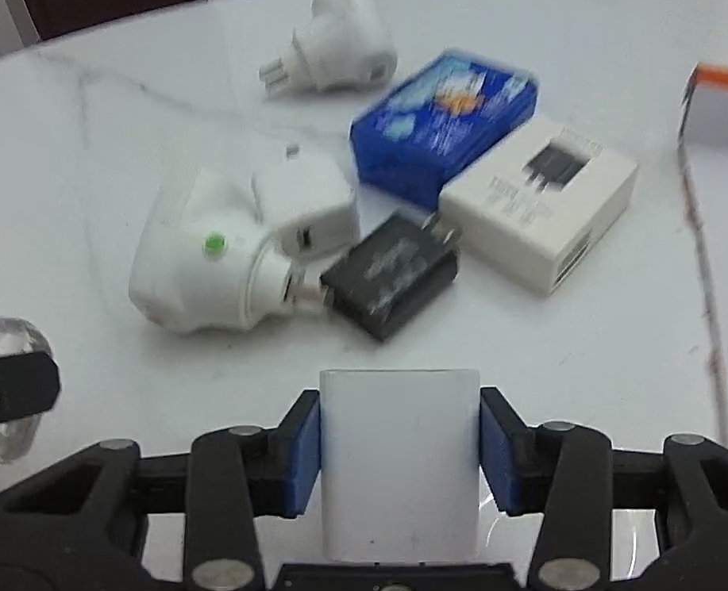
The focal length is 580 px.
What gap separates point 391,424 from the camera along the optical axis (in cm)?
12.6

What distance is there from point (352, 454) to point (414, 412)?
0.053 ft

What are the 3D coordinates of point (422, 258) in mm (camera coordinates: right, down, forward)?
(23, -14, 230)

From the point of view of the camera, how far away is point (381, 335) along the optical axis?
8.93 inches

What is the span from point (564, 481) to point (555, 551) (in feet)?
0.058

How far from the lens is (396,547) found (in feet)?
0.396

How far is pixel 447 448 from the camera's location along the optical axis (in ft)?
0.408

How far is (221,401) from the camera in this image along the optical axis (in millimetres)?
225

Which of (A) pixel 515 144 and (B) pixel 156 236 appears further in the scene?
(A) pixel 515 144

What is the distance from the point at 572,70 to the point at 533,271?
181 mm

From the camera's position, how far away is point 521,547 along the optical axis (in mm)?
170

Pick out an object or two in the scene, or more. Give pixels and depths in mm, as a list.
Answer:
- blue pack (444,119): 264 mm
- black charger (393,274): 227 mm
- white box (540,198): 235 mm
- plain white block (401,468): 124 mm

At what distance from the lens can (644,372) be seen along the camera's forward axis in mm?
210

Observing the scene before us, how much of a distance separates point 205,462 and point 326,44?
0.281 m

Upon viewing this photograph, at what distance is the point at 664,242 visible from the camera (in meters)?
0.247

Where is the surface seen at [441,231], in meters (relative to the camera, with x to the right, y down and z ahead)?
(0.034, -0.028, 0.256)

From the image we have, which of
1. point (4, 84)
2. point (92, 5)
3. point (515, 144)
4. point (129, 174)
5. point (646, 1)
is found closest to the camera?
point (515, 144)

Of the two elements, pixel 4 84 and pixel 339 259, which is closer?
pixel 339 259
